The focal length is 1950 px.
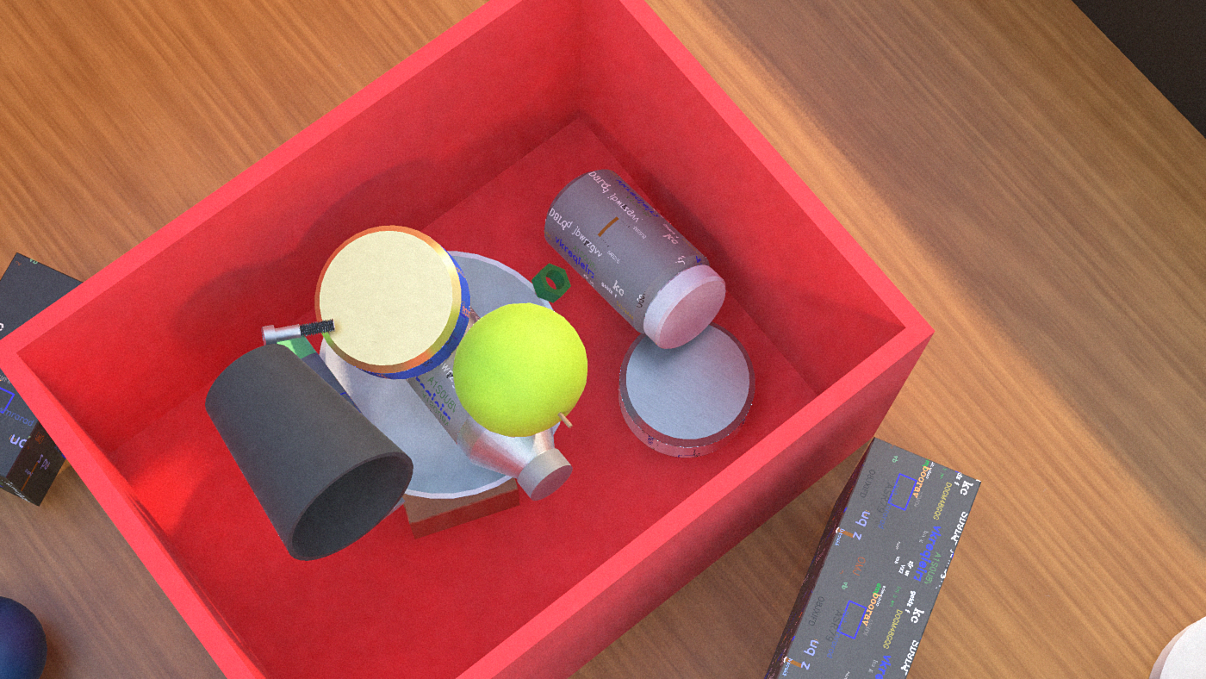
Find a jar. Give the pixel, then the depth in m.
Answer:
(634, 258), 1.184 m

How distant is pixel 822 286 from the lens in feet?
3.644

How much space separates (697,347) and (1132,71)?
0.370 metres

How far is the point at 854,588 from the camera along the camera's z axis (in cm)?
105.5

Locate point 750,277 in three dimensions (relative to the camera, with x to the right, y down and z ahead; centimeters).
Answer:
(9.2, -3.8, 121.4)

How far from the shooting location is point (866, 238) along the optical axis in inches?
50.75

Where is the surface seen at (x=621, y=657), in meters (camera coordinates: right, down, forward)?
(0.011, 0.195, 1.202)

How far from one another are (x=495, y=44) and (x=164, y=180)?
0.964ft

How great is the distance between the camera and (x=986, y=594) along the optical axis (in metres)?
1.218

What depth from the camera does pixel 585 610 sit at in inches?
39.64

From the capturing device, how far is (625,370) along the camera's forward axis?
1219mm

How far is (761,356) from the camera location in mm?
1260

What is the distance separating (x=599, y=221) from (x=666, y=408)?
12.4 cm

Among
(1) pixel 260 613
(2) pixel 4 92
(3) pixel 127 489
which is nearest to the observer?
(3) pixel 127 489

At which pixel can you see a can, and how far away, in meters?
(393, 302), 1.101 meters

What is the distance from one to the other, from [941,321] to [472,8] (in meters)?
0.382

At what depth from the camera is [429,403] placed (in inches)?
44.82

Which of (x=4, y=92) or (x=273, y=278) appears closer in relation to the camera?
(x=273, y=278)

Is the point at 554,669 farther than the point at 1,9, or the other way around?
the point at 1,9
